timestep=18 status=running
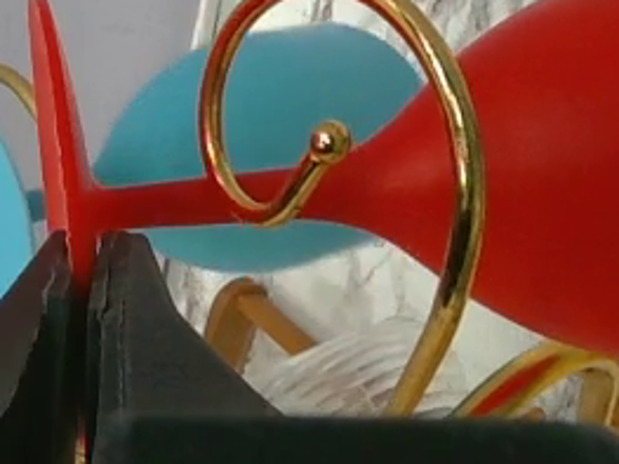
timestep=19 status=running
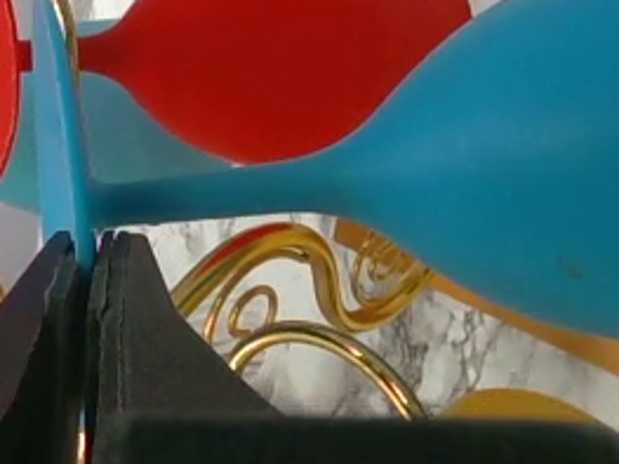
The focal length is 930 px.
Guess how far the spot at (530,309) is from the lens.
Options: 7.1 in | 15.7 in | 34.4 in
7.1 in
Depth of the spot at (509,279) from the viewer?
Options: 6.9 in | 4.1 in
6.9 in
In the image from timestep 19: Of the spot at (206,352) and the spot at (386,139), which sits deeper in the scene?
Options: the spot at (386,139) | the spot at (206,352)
the spot at (386,139)
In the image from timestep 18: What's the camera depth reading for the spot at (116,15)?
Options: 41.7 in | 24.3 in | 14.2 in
24.3 in
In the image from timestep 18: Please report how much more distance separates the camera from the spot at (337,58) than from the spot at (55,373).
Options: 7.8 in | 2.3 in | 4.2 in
7.8 in
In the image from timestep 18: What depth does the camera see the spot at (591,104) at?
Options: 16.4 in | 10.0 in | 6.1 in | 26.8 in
6.1 in
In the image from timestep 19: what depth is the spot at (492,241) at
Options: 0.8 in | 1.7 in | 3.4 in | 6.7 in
6.7 in
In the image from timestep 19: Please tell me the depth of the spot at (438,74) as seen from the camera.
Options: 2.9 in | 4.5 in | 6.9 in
6.9 in
